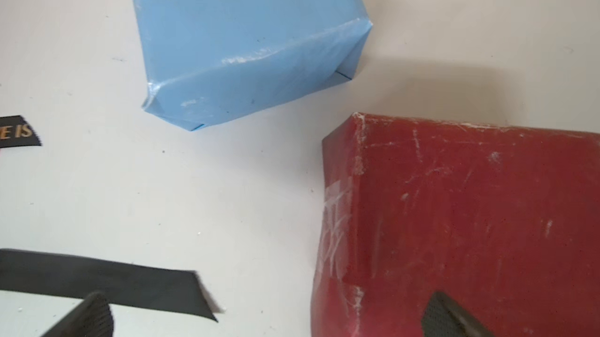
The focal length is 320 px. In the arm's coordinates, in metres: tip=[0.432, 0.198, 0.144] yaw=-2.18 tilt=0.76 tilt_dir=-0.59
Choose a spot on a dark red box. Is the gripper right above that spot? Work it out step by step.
Dark red box: pixel (479, 213)
Where the gripper would land: (266, 269)
Error right in the picture: about 0.106 m
Error up in the picture: about 0.031 m
Picture right, in the arm's axes = (cos(yaw), sin(yaw)) = (cos(-2.18), sin(-2.18)) = (-0.572, -0.820)
Picture up, in the arm's axes = (-sin(yaw), cos(yaw)) = (0.820, -0.572)
Move = error right * picture right + error up * picture up = 0.106 * (-0.572, -0.820) + 0.031 * (0.820, -0.572) = (-0.035, -0.105) m
Goal = tip + move = (0.432, 0.198) + (-0.035, -0.105) = (0.397, 0.093) m
Distance to move = sqrt((-0.035)^2 + (-0.105)^2) = 0.111 m
Lined up (within 0.02 m)? 0.111 >= 0.02, so no
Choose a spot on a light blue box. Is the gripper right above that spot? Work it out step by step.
Light blue box: pixel (253, 23)
Where the gripper would land: (266, 269)
Error right in the picture: about -0.009 m
Error up in the picture: about 0.129 m
Picture right, in the arm's axes = (cos(yaw), sin(yaw)) = (cos(-2.18), sin(-2.18)) = (-0.572, -0.820)
Picture up, in the arm's axes = (-sin(yaw), cos(yaw)) = (0.820, -0.572)
Move = error right * picture right + error up * picture up = -0.009 * (-0.572, -0.820) + 0.129 * (0.820, -0.572) = (0.111, -0.066) m
Goal = tip + move = (0.432, 0.198) + (0.111, -0.066) = (0.543, 0.132) m
Distance to move = sqrt(0.111^2 + (-0.066)^2) = 0.129 m
Lined up (within 0.02 m)? 0.129 >= 0.02, so no
